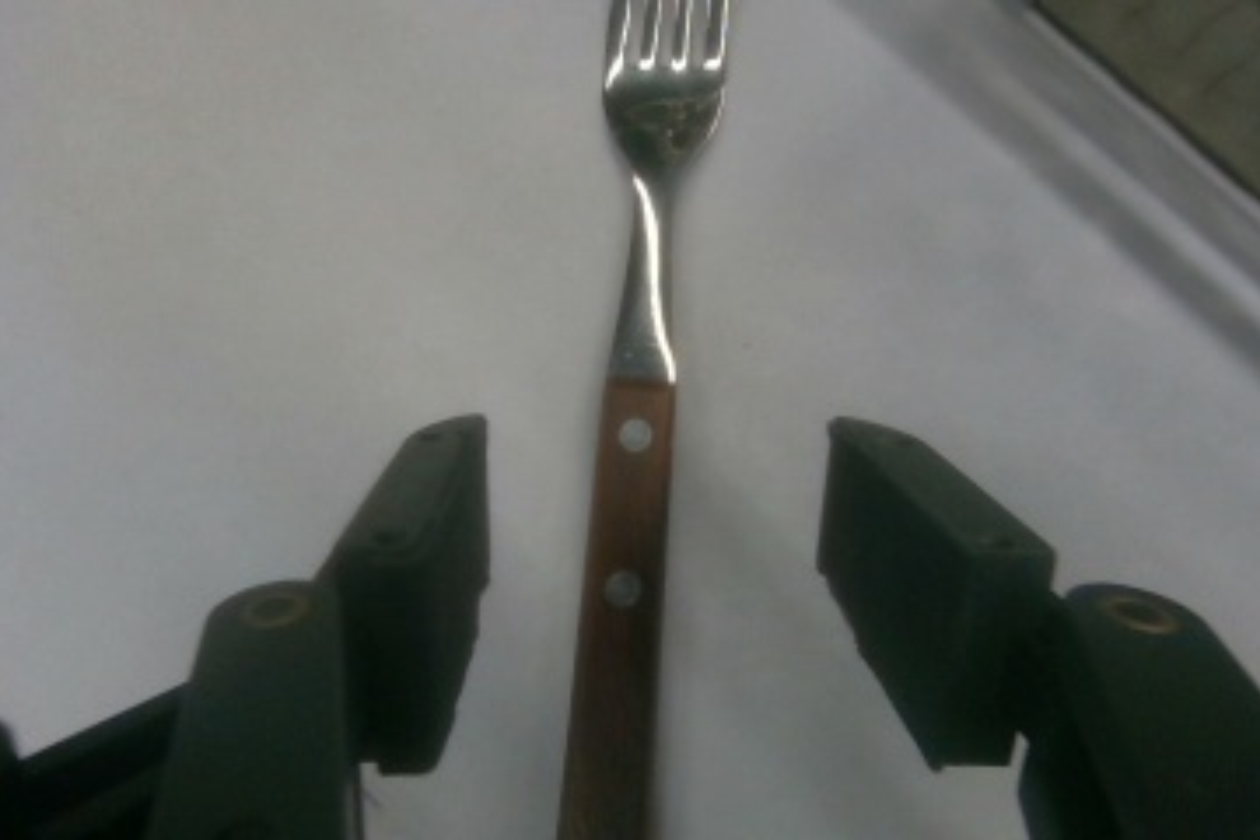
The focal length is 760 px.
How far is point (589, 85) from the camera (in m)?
0.155
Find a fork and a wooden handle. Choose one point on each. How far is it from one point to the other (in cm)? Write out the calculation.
Fork: at (663, 64), depth ≈ 15.5 cm
Wooden handle: at (617, 673), depth ≈ 13.5 cm
Gap across the image ≈ 11.8 cm
Depth gap = 15.5 − 13.5 = 2.0 cm
Distance = √(gap across the image² + depth gap²) = √(11.8² + 2.0²) = 12.0 cm
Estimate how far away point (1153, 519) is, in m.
0.136
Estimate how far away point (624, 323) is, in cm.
14.7
